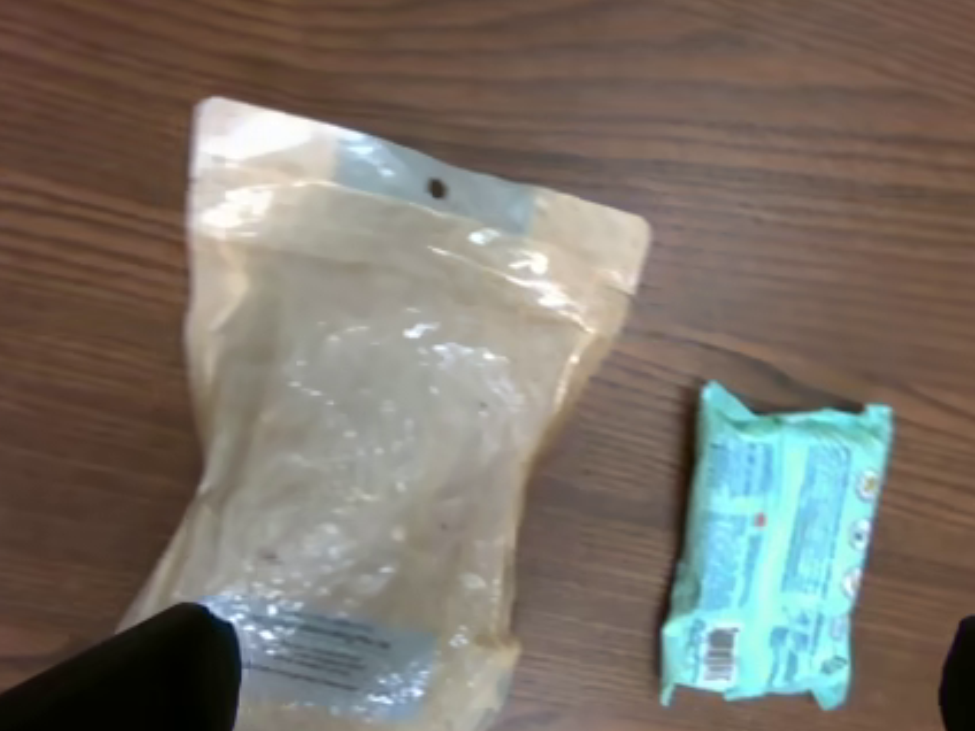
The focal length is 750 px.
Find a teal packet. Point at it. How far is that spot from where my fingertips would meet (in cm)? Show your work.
Where the fingertips would meet: pixel (574, 650), depth ~ 9.5 cm
Teal packet: pixel (792, 465), depth ~ 28.2 cm
Ahead = object depth - fingertip depth = 28.2 - 9.5 = 18.7 cm
Right of the fingertips ~ 8.0 cm
Down from the fingertips ~ -0.4 cm
Straight-line distance = sqrt(ahead**2 + right**2 + down**2) = sqrt(18.7**2 + 8.0**2 + (-0.4)**2) = 20.3 cm
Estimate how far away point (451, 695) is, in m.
0.269
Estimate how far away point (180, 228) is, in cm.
27.0
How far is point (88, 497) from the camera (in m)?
0.271
